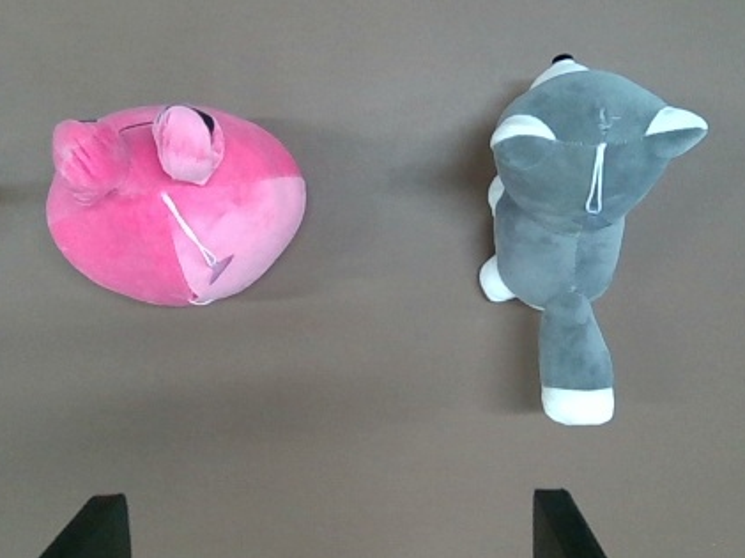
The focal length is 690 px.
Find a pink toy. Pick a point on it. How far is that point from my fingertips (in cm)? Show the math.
Where the fingertips would meet: at (332, 504), depth ≈ 16.4 cm
Pink toy: at (174, 202), depth ≈ 45.0 cm
Forward = object depth − fingertip depth = 45.0 − 16.4 = 28.6 cm
Right of the fingertips ≈ -12.3 cm
Down from the fingertips ≈ -9.4 cm
Distance = √(forward² + right² + down²) = √(28.6² + (-12.3)² + (-9.4)²) = 32.5 cm
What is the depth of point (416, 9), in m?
0.590
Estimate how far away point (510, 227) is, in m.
0.532
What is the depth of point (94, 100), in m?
0.592
